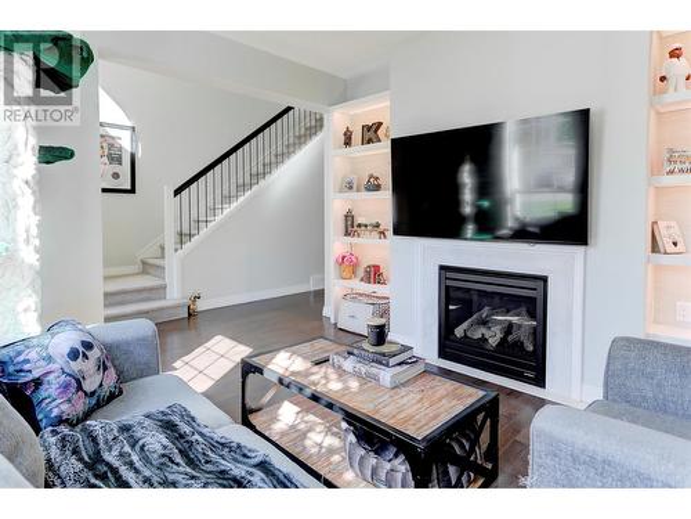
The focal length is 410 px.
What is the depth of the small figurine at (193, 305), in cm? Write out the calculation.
Opposite edges: (196, 292), (190, 317)
True size ≈ 31.2 cm
Size in the image = √((196 − 190)² + (317 − 292)²) = 26 px
Distance from the camera = focal length × true size ÷ size in the image = 410 × 31.2 ÷ 26 = 492.0 cm
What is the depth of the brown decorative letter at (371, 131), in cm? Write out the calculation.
Opposite edges: (373, 122), (373, 144)
True size ≈ 22.7 cm
Size in the image = 144 − 122 = 22 px
Distance from the camera = focal length × true size ÷ size in the image = 410 × 22.7 ÷ 22 = 423.0 cm
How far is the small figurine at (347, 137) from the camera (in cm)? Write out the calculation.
Opposite edges: (347, 126), (346, 148)
True size ≈ 23.8 cm
Size in the image = √((347 − 346)² + (148 − 126)²) = 22 px
Distance from the camera = focal length × true size ÷ size in the image = 410 × 23.8 ÷ 22 = 443.5 cm
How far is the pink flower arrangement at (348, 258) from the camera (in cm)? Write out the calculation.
Opposite edges: (335, 258), (358, 258)
True size ≈ 24.9 cm
Size in the image = 358 − 335 = 23 px
Distance from the camera = focal length × true size ÷ size in the image = 410 × 24.9 ÷ 23 = 443.9 cm
